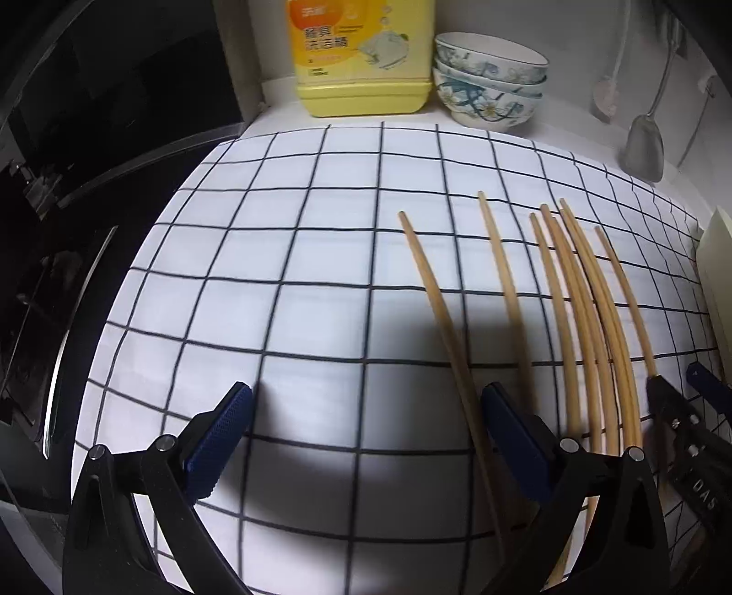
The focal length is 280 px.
From the camera, pixel column 255, row 180 is more distant than pixel column 586, row 325 by 0.06 m.
The straight-line distance between pixel column 590, row 199 and pixel column 213, row 370 is 0.31 m.
Comparing how far pixel column 255, row 280 and pixel column 590, row 199 are from the camera, the farther is pixel column 590, row 199.
Looking at pixel column 424, row 219 and pixel column 213, row 370, the camera sits closer to pixel column 213, row 370.
Relative to the camera, pixel column 448, row 326 sits at a depth of 0.13 m.
